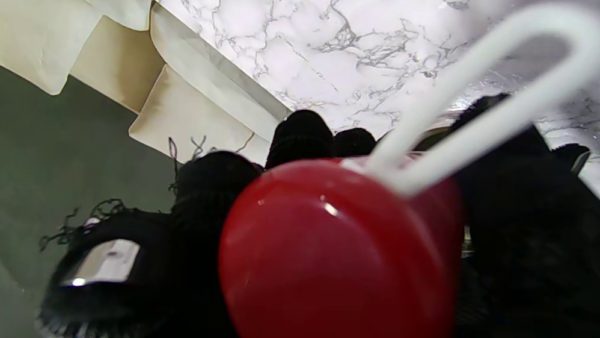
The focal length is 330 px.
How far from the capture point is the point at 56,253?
50.3cm

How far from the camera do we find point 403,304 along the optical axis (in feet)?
0.206

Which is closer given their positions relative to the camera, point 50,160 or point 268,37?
point 268,37

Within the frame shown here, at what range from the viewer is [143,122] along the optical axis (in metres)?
0.571

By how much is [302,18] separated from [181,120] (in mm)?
371

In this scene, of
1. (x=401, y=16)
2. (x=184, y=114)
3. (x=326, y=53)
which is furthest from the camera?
(x=184, y=114)

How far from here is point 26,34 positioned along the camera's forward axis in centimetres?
41.8

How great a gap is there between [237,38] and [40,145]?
1.088 feet

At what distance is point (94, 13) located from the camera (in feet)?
1.570

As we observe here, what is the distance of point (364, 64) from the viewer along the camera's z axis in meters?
0.387

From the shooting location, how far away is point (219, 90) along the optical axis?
0.659 metres

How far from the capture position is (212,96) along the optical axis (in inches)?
25.82

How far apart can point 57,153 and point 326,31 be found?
1.435 feet

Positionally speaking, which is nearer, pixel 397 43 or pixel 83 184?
pixel 397 43

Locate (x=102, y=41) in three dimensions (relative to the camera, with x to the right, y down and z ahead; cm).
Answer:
(-31.6, -20.4, 49.7)

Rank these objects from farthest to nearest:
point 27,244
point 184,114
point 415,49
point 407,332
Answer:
point 184,114 → point 27,244 → point 415,49 → point 407,332

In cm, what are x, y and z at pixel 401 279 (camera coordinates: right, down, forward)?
(1.9, 2.0, 6.3)

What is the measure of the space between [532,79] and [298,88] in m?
0.300

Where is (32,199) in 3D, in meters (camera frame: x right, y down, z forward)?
(-0.399, 0.046, 0.460)

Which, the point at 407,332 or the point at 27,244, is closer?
the point at 407,332

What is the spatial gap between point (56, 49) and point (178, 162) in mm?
277

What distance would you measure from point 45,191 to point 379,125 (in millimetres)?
527

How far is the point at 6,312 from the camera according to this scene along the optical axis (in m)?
0.462
